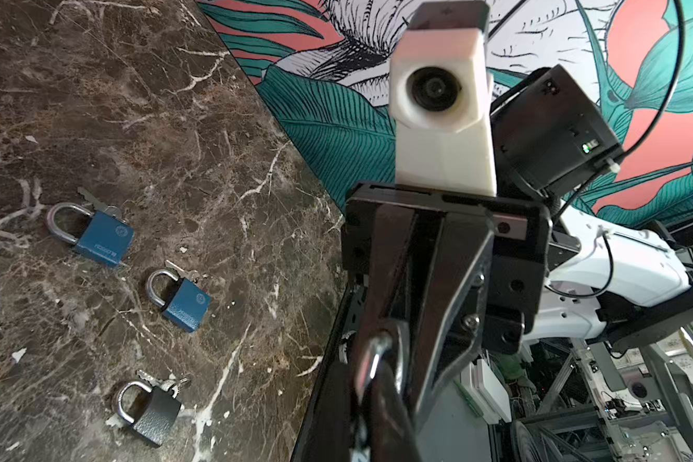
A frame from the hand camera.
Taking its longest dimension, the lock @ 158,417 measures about 49 mm.
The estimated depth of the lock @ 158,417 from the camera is 280 mm.
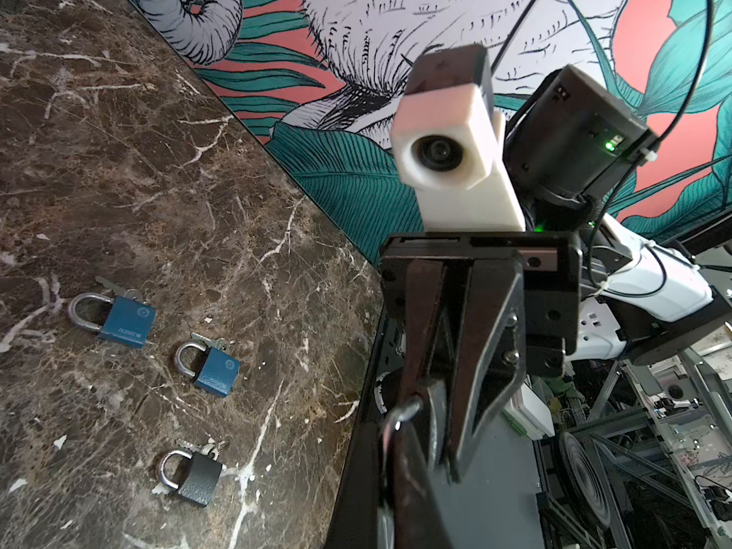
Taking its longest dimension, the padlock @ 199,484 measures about 51 mm.
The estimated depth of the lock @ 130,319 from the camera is 317 mm.
